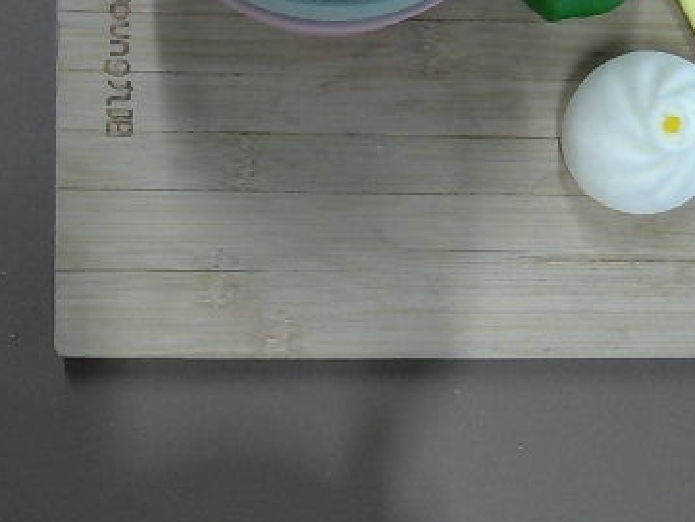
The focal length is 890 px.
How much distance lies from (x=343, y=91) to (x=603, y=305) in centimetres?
13.1

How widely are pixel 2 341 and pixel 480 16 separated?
0.23 metres

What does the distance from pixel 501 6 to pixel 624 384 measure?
0.523 ft

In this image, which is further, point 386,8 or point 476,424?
point 476,424

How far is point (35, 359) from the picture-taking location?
1.147 feet

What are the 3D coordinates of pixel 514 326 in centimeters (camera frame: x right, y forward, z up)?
(6.5, 34.9, -2.6)

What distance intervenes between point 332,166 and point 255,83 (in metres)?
0.04

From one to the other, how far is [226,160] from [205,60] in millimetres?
39

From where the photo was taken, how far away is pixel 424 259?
34.6cm

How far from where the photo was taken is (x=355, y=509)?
0.36 metres

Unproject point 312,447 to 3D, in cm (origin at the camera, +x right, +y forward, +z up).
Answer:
(-1.4, 35.7, -7.5)

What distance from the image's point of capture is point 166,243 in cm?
33.8

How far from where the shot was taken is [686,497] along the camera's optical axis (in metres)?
0.37

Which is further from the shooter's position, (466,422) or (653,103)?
(466,422)

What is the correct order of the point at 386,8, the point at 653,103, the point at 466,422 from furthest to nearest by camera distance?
the point at 466,422 → the point at 653,103 → the point at 386,8

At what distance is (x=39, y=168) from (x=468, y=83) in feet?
0.56

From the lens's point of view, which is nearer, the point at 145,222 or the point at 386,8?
the point at 386,8

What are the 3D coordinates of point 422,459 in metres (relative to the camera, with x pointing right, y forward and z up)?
(0.030, 0.361, -0.080)

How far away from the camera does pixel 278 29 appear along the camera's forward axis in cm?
34.1

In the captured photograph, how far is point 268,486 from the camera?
0.36 metres

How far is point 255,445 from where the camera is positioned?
356 millimetres

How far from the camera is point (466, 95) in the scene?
34.8cm

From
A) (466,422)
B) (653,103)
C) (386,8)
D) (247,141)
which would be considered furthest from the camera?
(466,422)
